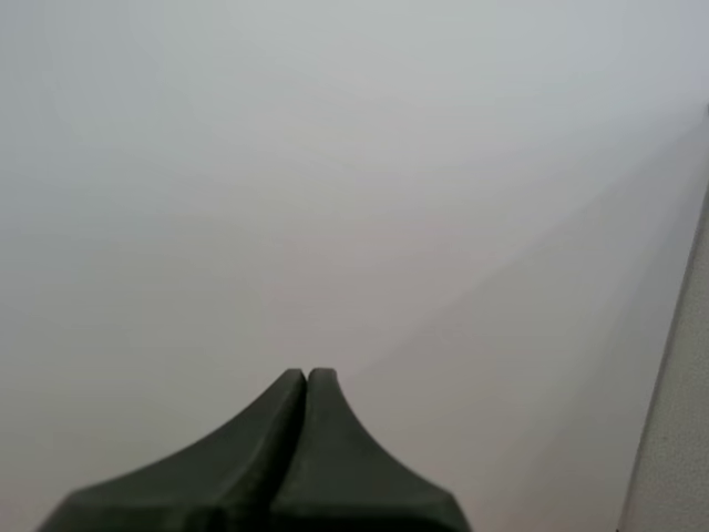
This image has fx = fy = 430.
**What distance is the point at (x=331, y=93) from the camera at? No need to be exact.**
Roughly 38 centimeters.

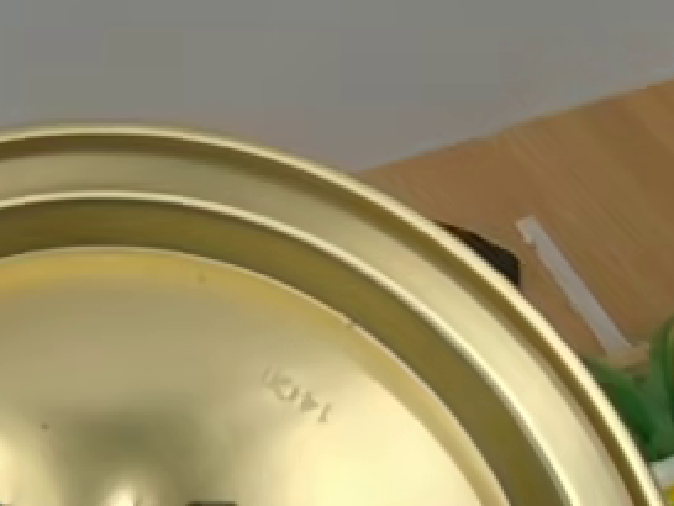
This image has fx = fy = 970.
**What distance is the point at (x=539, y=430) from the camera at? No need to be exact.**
Roughly 15 centimeters.

